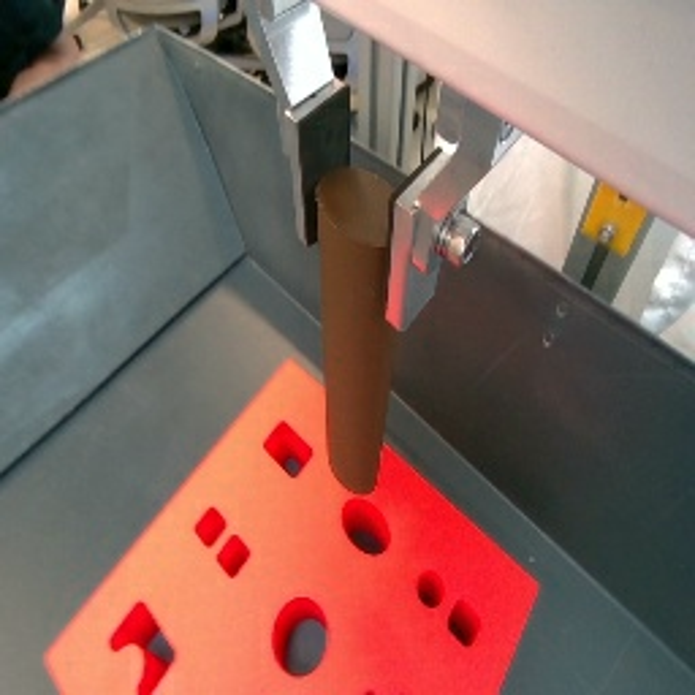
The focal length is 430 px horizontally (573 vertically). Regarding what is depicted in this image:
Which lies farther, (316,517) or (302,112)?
(316,517)

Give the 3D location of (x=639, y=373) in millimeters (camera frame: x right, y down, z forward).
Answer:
(185, 12, 259)

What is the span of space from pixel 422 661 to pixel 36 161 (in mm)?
468

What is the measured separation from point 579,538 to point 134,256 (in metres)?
0.455

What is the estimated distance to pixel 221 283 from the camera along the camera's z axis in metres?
0.485

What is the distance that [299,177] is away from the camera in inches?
5.54

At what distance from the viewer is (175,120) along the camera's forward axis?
0.471m

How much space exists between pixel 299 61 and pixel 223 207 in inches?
15.28

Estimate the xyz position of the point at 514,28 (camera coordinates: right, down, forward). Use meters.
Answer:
(0.027, -0.036, 0.064)

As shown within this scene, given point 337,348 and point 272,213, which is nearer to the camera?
point 337,348

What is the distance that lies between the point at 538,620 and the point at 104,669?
0.299 metres

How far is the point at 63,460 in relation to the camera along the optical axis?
1.273ft

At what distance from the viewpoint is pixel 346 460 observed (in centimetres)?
22.3

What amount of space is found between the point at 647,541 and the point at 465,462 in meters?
0.133

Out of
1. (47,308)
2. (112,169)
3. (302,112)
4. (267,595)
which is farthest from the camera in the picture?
(112,169)

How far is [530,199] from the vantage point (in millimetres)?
441

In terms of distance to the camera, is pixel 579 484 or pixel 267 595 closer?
pixel 267 595

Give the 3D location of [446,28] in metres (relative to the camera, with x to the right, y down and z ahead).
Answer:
(0.018, -0.041, 0.072)

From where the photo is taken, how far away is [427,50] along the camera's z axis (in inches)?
3.01

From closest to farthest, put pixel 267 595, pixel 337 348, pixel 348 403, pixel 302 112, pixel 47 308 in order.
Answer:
1. pixel 302 112
2. pixel 337 348
3. pixel 348 403
4. pixel 267 595
5. pixel 47 308

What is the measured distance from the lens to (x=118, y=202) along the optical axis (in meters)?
0.438

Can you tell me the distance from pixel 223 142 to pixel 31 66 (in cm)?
47.8

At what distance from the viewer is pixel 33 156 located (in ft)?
1.330
